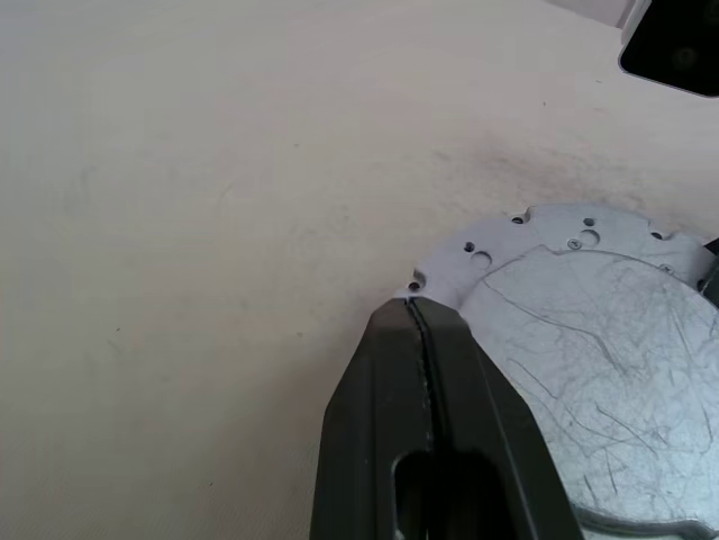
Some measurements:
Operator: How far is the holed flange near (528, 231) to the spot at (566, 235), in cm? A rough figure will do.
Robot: about 1 cm
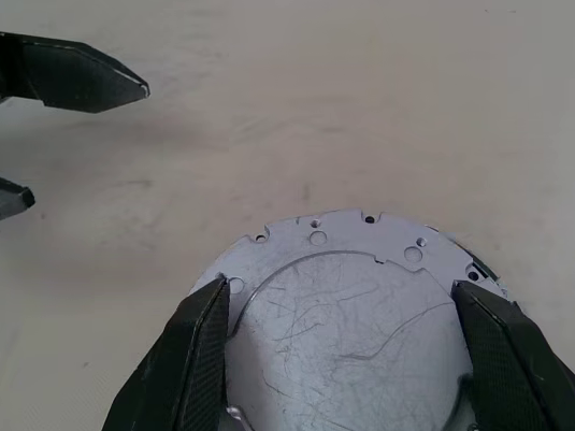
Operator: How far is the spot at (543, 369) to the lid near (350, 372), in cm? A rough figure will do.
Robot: about 4 cm
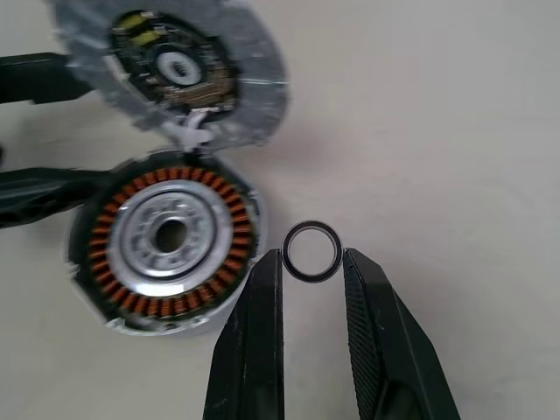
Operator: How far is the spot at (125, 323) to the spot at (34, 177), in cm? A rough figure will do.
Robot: about 7 cm
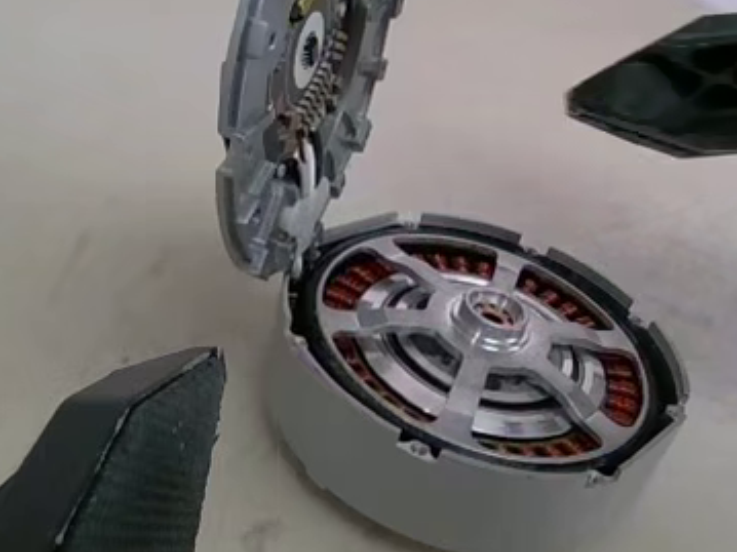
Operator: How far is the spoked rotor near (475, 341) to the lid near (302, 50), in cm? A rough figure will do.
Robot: about 7 cm
